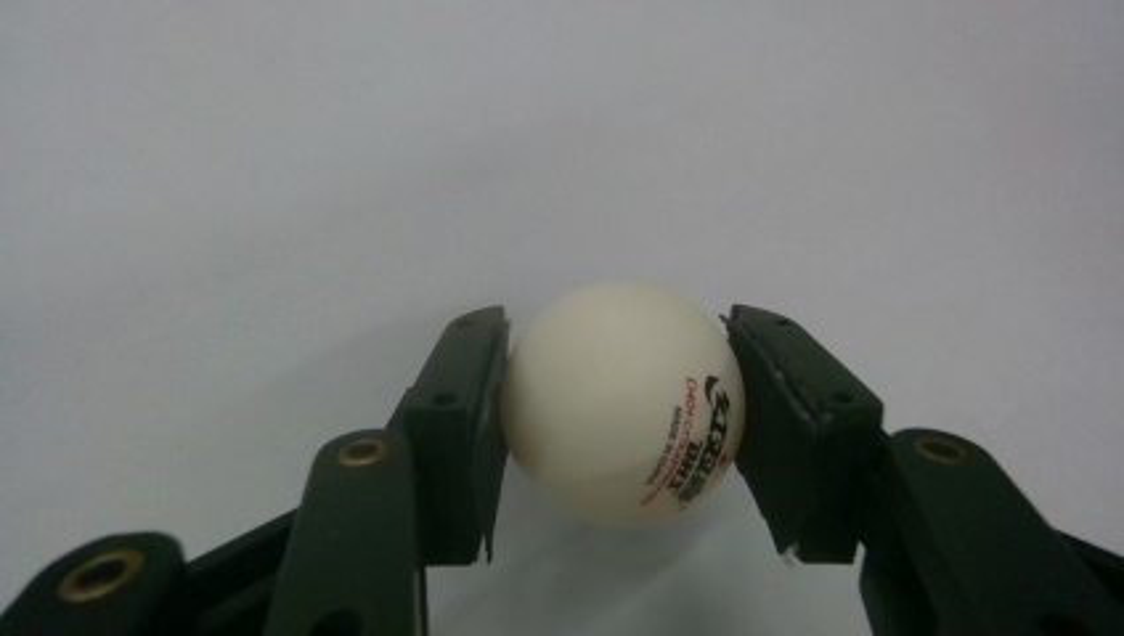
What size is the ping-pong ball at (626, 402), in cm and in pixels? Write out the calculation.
Physical size ≈ 3.6 cm
Endpoints: (530, 325), (720, 477)
Size in the image = √((720 − 530)² + (477 − 325)²) = 243 px
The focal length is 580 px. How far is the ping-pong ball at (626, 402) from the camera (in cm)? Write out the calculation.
Distance from the camera = focal length × physical size / size in the image = 580 × 3.6 / 243 = 8.6 cm
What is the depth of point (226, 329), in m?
0.133
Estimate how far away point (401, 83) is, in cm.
17.7
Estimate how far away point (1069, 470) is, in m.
0.138
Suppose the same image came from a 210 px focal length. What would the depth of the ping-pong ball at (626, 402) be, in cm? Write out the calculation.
Distance from the camera = focal length × physical size / size in the image = 210 × 3.6 / 243 = 3.1 cm
